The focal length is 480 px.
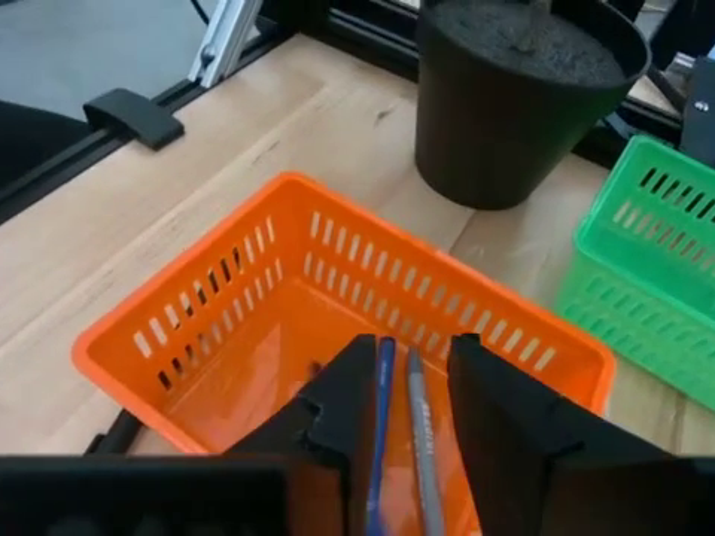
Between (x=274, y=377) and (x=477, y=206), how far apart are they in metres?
0.159

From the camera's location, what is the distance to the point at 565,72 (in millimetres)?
226

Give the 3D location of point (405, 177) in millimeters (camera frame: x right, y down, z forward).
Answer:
(31, -56, 301)

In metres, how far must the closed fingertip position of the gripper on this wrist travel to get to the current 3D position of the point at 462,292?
0.088

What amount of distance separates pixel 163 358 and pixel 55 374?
0.181ft

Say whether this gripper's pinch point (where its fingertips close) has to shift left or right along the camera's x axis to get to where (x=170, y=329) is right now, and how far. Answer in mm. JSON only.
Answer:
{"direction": "left", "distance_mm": 83}

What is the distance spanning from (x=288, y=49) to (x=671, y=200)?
0.288m

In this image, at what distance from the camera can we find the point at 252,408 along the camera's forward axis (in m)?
0.200

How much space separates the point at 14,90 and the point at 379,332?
1.689 m

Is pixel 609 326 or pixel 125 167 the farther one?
pixel 125 167

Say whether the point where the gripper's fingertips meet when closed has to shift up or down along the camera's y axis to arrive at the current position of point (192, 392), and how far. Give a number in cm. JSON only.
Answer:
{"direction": "down", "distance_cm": 3.2}

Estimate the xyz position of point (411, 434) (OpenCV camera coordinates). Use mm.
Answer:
(23, 69, 200)

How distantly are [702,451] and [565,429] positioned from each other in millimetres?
208

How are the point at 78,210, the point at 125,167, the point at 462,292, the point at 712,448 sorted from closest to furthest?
the point at 462,292
the point at 712,448
the point at 78,210
the point at 125,167

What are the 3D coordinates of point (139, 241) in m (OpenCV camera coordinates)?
(-0.110, -0.013, 0.246)

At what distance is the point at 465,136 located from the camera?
0.823 ft

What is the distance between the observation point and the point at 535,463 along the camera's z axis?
6.2 centimetres

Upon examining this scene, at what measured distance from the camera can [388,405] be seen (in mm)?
204

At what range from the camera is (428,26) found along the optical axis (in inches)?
8.97

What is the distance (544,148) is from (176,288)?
18.9 centimetres

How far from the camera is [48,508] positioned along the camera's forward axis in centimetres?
3.6

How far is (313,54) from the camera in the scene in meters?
0.376

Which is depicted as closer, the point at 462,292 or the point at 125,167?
the point at 462,292

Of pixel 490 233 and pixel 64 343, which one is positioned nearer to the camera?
pixel 64 343

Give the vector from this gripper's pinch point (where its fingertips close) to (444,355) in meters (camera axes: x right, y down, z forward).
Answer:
(0.025, 0.020, 0.106)

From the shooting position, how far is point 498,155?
25.1 cm

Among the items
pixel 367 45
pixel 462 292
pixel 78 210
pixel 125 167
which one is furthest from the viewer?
pixel 367 45
